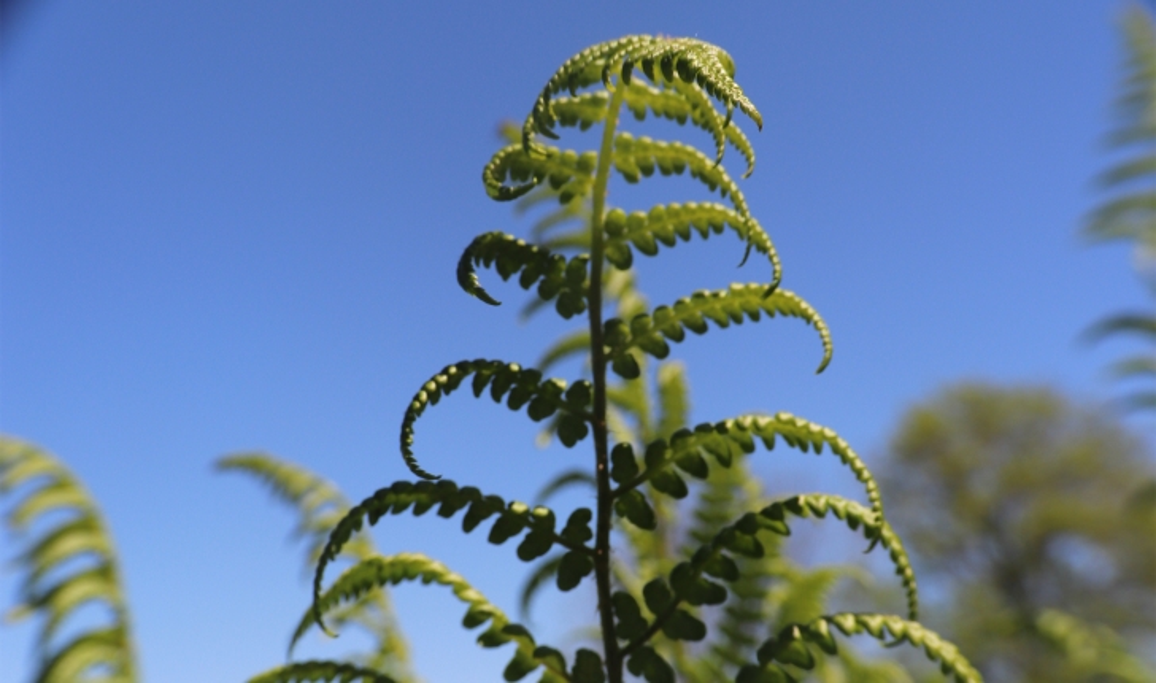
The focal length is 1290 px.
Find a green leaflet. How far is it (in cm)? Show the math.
Pixel: (748, 547)
Edge pixels: (615, 610), (885, 524)
Apparent size = √((885 - 615)² + (610 - 524)²) = 283 px
Real size ≈ 5.7 cm
Depth = focal length · real size / apparent size = 1290 · 5.7 / 283 = 26.0 cm
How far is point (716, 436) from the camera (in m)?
0.267
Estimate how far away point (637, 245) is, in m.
0.285
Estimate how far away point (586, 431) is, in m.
0.265
